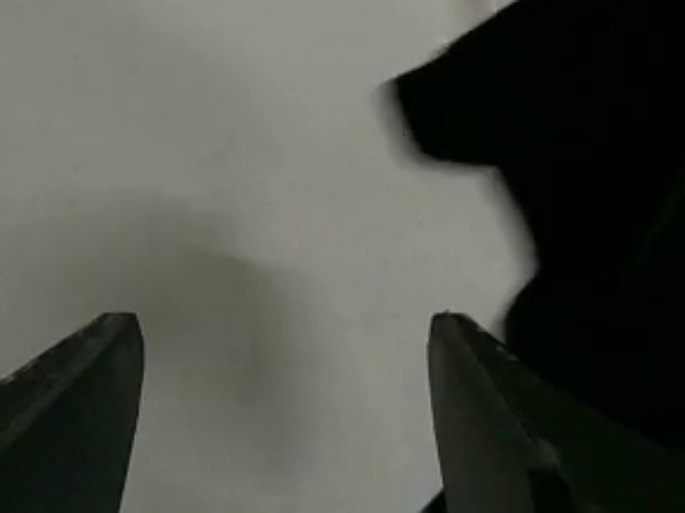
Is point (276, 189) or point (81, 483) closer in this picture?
point (81, 483)

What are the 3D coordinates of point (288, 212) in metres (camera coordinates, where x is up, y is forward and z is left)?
(0.023, 0.469, 0.028)

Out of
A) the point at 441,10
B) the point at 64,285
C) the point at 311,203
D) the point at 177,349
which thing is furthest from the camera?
the point at 441,10

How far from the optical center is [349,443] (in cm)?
43.6

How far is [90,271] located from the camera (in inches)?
14.12

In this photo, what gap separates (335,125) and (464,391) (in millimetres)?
428

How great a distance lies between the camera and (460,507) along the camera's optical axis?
0.406 ft

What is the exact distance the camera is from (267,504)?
1.254 feet

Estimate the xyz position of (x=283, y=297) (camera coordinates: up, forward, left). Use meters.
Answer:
(-0.019, 0.440, 0.029)

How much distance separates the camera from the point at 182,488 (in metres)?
0.35

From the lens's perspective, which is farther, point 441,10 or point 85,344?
point 441,10

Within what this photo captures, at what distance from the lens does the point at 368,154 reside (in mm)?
550

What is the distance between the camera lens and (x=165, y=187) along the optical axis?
409 mm

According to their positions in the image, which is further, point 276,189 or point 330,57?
point 330,57

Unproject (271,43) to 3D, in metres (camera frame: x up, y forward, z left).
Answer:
(0.121, 0.518, 0.040)

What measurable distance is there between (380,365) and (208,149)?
14.2cm

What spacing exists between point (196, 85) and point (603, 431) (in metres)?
0.39

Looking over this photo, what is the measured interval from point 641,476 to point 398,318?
0.43 m

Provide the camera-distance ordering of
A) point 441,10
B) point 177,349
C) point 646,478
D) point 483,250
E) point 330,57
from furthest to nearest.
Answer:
point 441,10 > point 483,250 > point 330,57 > point 177,349 > point 646,478

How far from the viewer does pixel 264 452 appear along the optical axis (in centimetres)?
39.2

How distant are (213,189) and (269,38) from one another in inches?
5.00

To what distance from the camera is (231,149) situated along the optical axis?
45.5cm

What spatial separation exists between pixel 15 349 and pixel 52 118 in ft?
0.34
